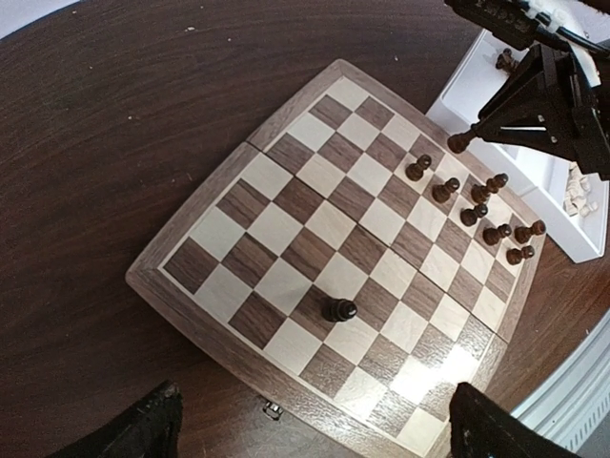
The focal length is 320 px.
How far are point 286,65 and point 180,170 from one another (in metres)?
0.162

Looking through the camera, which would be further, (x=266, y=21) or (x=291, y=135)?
(x=266, y=21)

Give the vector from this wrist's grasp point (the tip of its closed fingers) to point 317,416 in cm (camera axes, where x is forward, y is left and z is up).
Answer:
(10.9, -0.2, -7.1)

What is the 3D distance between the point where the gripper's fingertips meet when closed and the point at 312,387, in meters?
0.125

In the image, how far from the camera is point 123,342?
0.699 ft

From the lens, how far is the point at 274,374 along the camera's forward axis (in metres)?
0.206

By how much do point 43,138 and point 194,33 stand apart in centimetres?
20.7

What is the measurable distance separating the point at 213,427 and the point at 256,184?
191 mm

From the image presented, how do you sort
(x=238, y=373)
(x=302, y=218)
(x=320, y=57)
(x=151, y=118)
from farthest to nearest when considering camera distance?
(x=320, y=57), (x=151, y=118), (x=302, y=218), (x=238, y=373)

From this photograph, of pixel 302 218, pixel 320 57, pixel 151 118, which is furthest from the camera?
pixel 320 57

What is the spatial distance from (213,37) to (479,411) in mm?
399

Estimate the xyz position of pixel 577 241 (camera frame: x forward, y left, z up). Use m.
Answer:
(0.283, -0.301, -0.003)

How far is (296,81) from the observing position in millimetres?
306

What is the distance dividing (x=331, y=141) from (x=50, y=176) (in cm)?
27.0

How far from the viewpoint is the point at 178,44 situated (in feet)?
0.978

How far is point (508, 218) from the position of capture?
0.277m

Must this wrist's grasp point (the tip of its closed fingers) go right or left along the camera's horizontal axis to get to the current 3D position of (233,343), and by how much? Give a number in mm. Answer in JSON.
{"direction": "left", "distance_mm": 56}

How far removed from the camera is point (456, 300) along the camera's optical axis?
9.57 inches

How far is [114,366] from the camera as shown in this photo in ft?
0.676

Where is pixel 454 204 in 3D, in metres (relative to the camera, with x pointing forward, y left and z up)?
(0.268, -0.125, 0.031)

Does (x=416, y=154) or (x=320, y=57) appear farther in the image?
(x=320, y=57)

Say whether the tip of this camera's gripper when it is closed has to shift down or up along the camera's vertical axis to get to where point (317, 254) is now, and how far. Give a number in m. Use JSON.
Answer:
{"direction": "up", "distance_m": 0.042}

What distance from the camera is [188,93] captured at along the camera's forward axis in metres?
0.281

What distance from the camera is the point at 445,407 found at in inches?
8.56

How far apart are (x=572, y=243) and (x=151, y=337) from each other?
0.437 meters

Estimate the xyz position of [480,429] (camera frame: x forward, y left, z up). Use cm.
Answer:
(7.1, -4.7, -5.3)

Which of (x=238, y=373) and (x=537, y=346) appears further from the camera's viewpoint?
(x=537, y=346)
